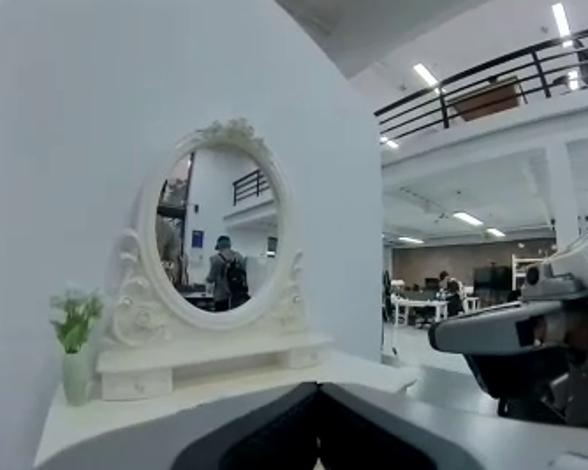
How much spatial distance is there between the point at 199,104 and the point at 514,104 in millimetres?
3542

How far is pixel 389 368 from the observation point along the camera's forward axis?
0.863m

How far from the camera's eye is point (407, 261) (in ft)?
21.361

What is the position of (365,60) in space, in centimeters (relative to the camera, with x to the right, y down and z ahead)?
(124.9, -324.3, 435.0)

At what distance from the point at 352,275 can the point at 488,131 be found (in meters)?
2.644

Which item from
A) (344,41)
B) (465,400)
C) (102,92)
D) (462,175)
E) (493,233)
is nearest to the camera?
(102,92)

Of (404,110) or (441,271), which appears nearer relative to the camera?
(404,110)

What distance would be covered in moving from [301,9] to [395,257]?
19.746ft

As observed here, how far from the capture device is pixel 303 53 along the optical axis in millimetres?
1262

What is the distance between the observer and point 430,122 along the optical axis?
339.8 cm

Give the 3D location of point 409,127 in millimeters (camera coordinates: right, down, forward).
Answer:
(1755, -1698, 3763)

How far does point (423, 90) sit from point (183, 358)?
14.538 ft

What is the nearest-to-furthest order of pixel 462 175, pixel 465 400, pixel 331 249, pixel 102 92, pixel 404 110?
pixel 102 92, pixel 331 249, pixel 465 400, pixel 462 175, pixel 404 110

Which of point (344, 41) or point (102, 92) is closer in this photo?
point (102, 92)

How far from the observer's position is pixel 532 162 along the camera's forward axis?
2.503m

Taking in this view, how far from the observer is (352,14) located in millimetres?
4282

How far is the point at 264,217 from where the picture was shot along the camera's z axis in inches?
41.36

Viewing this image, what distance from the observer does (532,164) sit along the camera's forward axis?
2.549m

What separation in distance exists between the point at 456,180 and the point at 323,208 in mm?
3333

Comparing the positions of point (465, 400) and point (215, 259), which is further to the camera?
point (465, 400)

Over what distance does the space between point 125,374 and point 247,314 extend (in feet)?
1.456

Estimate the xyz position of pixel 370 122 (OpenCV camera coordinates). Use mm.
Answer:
(467, -713, 1559)

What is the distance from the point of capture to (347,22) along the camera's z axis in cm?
441.8
